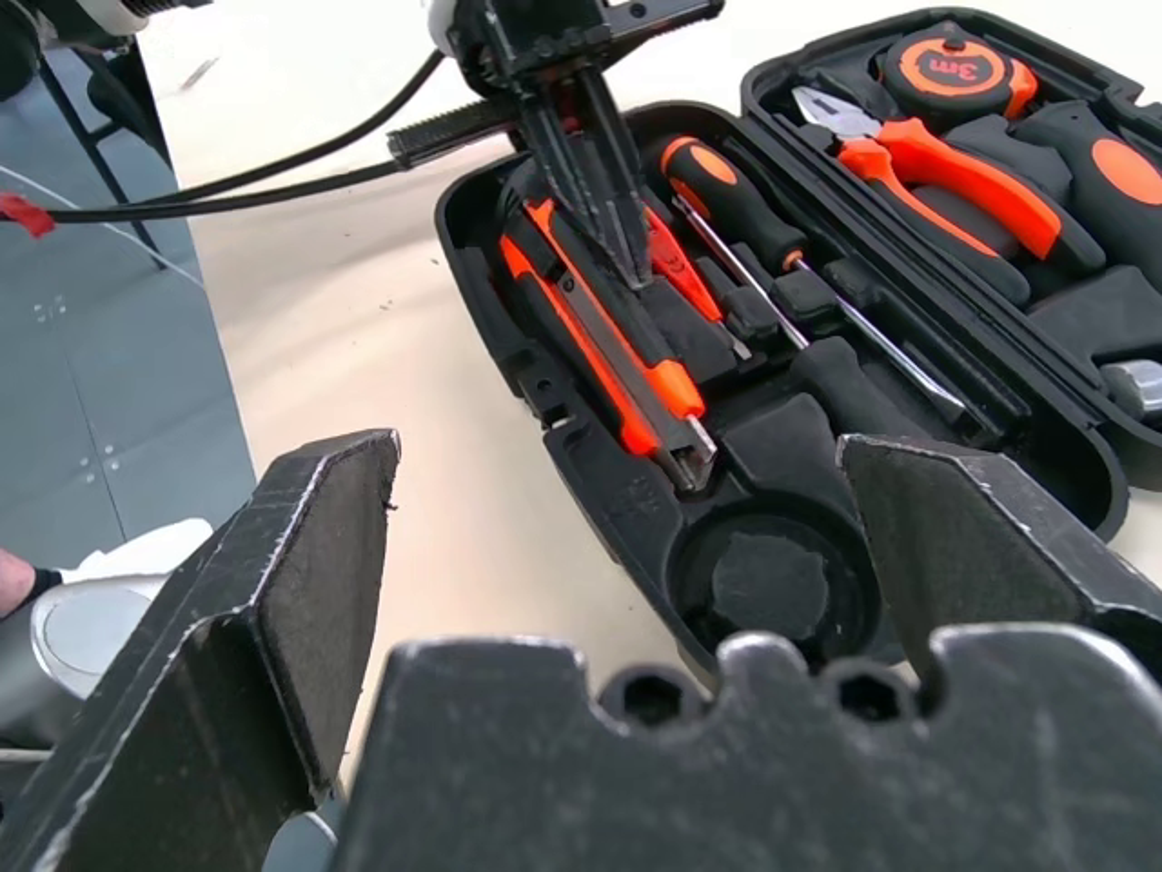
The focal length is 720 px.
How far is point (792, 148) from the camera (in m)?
0.30
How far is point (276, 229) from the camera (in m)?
0.34
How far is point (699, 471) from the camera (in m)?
0.22
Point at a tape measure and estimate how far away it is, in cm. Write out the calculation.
Location: (946, 77)
Edge pixels: (893, 46), (1011, 117)
Size in the image = √((1011 - 893)² + (117 - 46)²) = 138 px
True size ≈ 6.3 cm
Depth = focal length × true size / size in the image = 720 × 6.3 / 138 = 32.9 cm
